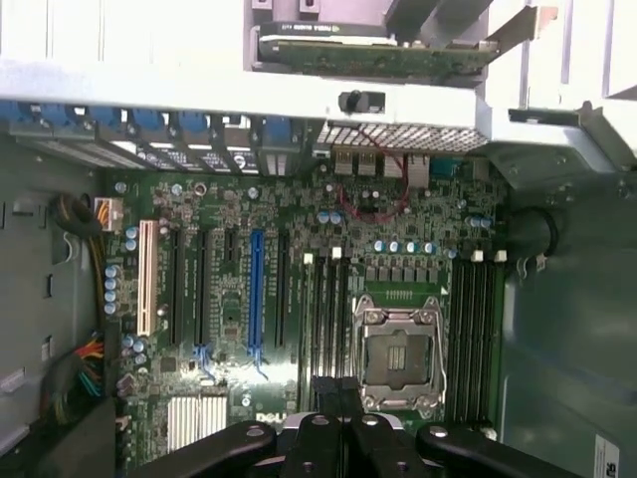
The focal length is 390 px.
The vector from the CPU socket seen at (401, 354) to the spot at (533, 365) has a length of 10.0 centimeters.
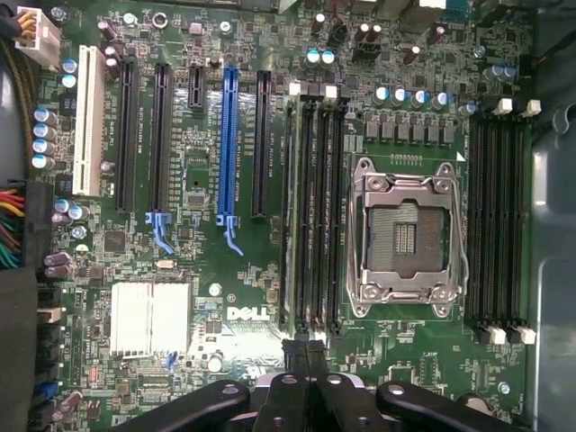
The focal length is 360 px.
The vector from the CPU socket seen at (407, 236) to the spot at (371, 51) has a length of 12.2 centimeters.
